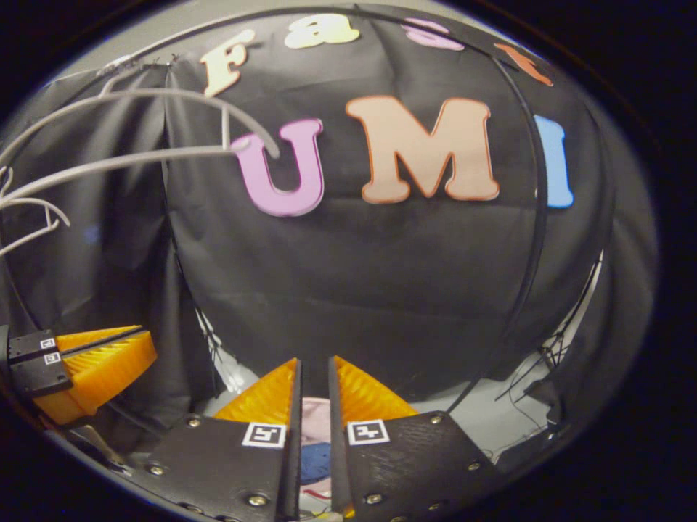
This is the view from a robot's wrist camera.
Give me the direct distance from point x=436, y=366 to point x=222, y=177. Give it in centimeters. Reply in plain English.
It comes to 93.6 cm.

depth check: point x=436, y=366 vs point x=205, y=420, which is farther
Reply in plain English.
I think point x=436, y=366.

camera to point x=222, y=177 distance pls
Give it in centimeters. Reply in plain English.
Around 55.7 cm.

How far from the camera would you say point x=138, y=308 is, in centimeters? Reply in plain English.
I'd say 47.1 cm.

Does point x=479, y=333 sit beyond the 130 cm mark from the camera? (Y/N)
N

